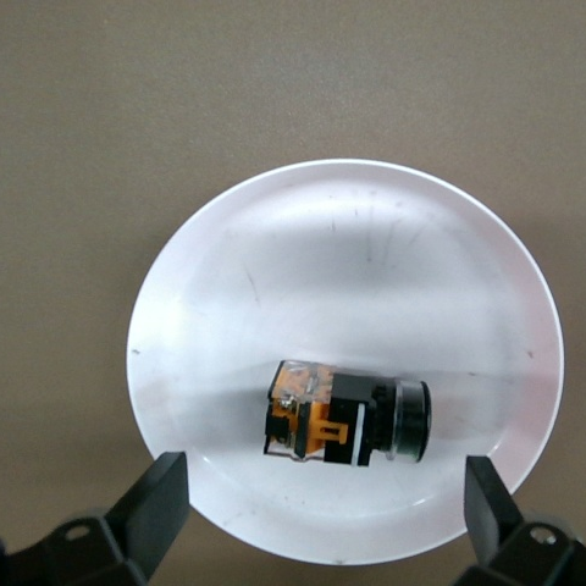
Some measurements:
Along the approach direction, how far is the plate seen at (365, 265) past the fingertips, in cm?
The plate seen at (365, 265): 4.9 cm.
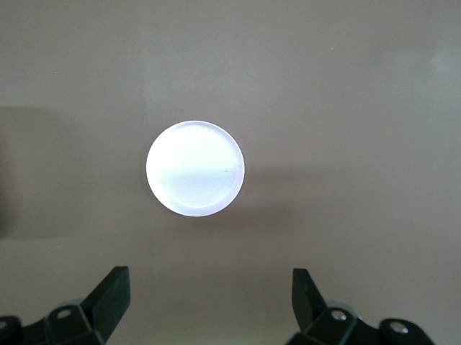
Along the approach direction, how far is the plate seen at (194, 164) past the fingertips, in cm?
The plate seen at (194, 164): 38.3 cm.
